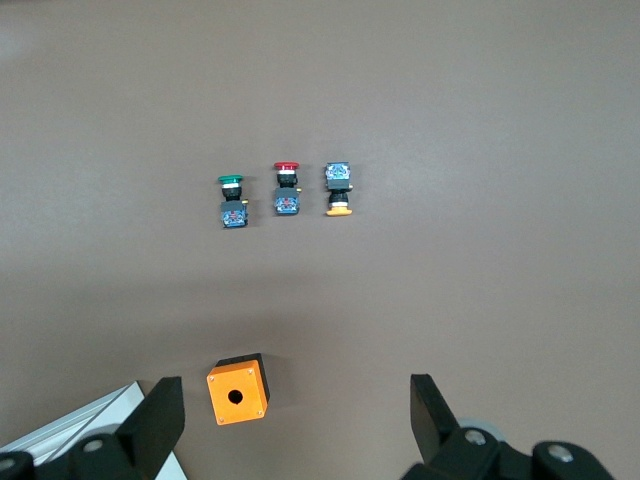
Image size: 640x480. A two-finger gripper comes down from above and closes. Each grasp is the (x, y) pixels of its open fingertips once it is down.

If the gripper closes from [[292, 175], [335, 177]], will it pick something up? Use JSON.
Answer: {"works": false, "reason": "finger_hits_object"}

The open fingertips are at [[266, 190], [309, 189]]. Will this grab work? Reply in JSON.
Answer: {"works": true}

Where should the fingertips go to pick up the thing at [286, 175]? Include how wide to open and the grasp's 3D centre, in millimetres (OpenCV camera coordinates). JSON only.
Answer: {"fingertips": [[271, 189], [305, 189]], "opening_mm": 53, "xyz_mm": [-53, -80, 596]}

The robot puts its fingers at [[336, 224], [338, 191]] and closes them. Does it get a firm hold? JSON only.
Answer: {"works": false, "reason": "finger_hits_object"}

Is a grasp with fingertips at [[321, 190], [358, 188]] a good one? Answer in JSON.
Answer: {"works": true}

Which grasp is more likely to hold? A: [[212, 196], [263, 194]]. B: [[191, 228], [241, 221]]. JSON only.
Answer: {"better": "A", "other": "finger_hits_object"}

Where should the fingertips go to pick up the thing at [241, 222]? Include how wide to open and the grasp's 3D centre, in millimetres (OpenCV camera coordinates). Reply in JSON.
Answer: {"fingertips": [[218, 202], [255, 200]], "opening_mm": 57, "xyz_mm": [-132, -62, 599]}

